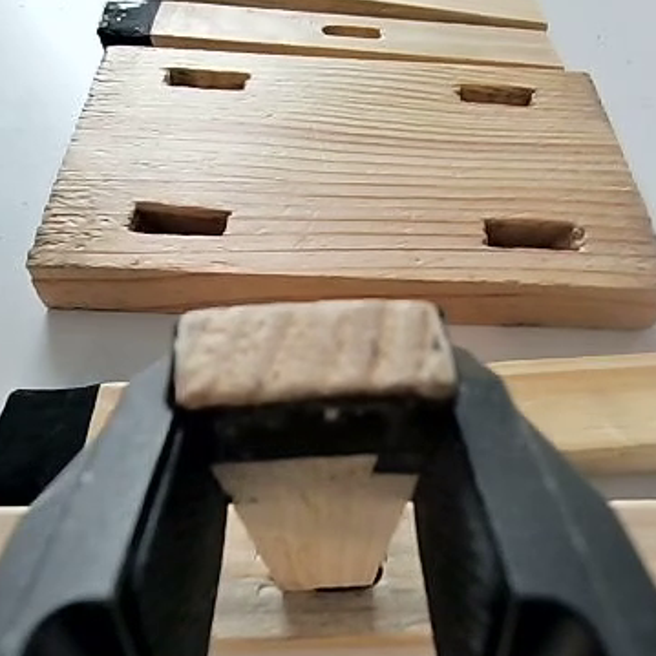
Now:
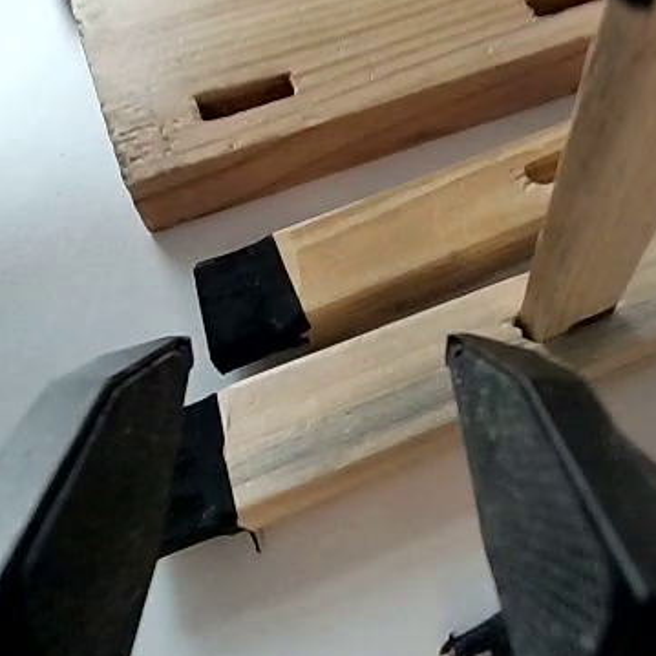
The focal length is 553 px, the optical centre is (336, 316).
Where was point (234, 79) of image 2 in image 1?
[180, 200]
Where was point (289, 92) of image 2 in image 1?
[220, 230]
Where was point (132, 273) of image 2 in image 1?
[7, 340]
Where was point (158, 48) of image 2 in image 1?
[136, 146]
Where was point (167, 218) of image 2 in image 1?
[64, 301]
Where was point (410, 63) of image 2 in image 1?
[340, 244]
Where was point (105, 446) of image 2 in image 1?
on the gripper
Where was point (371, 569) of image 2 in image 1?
out of view
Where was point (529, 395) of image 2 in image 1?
on the gripper
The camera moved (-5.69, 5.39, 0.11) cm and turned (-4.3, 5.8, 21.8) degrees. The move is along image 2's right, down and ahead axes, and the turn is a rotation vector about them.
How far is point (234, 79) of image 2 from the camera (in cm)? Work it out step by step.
Same point in image 1: (180, 200)
Lens distortion: small
Corrected for the turn = (180, 200) rotated by (4.3, -5.8, -21.8) degrees = (74, 233)
Shift in x = 74 − 234 = -160 px
Pixels from centre = 74 − 336 = -262 px
Depth = (focal length × move right − pixels from centre × move ahead) / shift = (553 × (-5.69) − (-262) × 0.11) / (-160) = (-3146.57 − (-28.82)) / (-160) = -3117.75 / (-160) = 19.5 cm
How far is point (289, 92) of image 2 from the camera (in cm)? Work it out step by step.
Same point in image 1: (220, 230)
Lens distortion: small
Corrected for the turn = (220, 230) rotated by (4.3, -5.8, -21.8) degrees = (127, 247)
Shift in x = 127 − 289 = -162 px
Pixels from centre = 127 − 336 = -209 px
Depth = (focal length × move right − pixels from centre × move ahead) / shift = (553 × (-5.69) − (-209) × 0.11) / (-162) = (-3146.57 − (-22.99)) / (-162) = -3123.58 / (-162) = 19.3 cm
